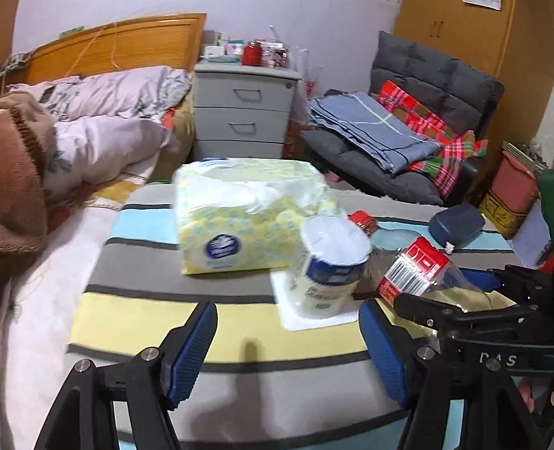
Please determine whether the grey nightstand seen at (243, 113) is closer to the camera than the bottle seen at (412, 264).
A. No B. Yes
A. No
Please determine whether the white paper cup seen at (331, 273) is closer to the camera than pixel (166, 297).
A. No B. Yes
B. Yes
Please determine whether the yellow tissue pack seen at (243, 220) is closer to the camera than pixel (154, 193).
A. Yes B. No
A. Yes
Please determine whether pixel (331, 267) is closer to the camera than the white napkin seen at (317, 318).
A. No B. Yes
B. Yes
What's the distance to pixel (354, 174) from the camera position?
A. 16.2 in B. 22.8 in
B. 22.8 in
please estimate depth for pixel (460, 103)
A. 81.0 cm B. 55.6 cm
B. 55.6 cm
